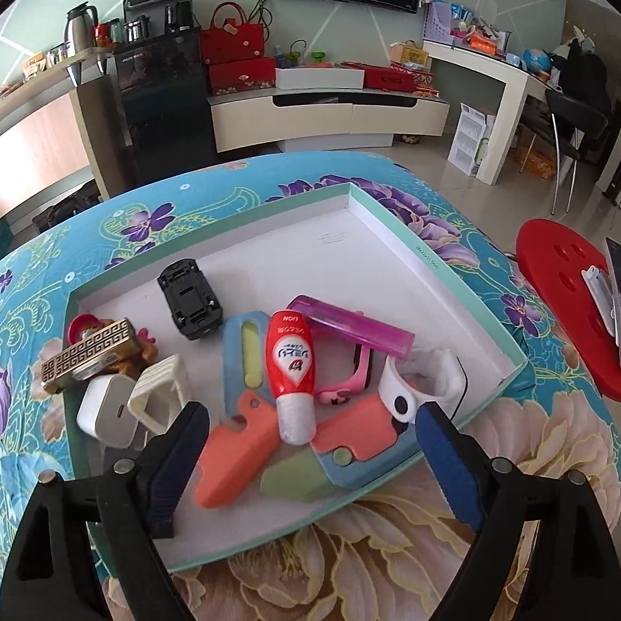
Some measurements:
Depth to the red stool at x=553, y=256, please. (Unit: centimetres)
28.5 cm, roughly.

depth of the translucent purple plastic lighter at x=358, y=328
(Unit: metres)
0.173 m or so.

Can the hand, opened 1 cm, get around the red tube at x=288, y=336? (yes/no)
no

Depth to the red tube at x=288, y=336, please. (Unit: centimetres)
I'd estimate 16.3 cm.

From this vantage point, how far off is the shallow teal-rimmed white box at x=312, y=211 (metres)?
Roughly 0.277 m.

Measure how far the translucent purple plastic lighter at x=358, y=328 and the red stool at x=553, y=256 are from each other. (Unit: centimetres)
About 32.9 cm apart.

